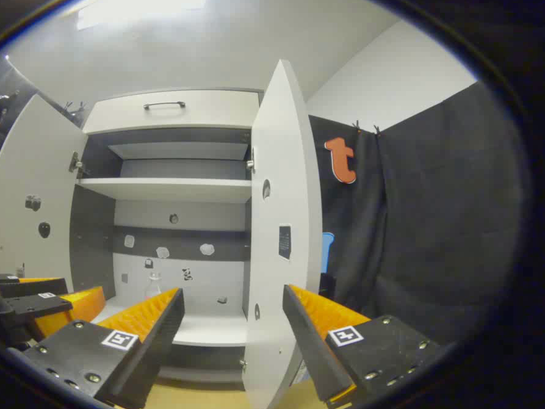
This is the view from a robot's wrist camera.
Input: Please tell me the depth of pixel x=212, y=61 as seen from the camera. Answer in mm.
Output: Approximately 1152 millimeters
Input: Out of pixel x=359, y=119 and pixel x=370, y=154, which is closer in?
Output: Pixel x=370, y=154
Input: I want to know how far pixel x=239, y=60 is from the camera. Answer in mm.
Output: Approximately 1200 millimeters
Input: Let me check the distance from pixel x=212, y=61 to pixel x=370, y=154. Answer in mm.
Output: Approximately 1432 millimeters
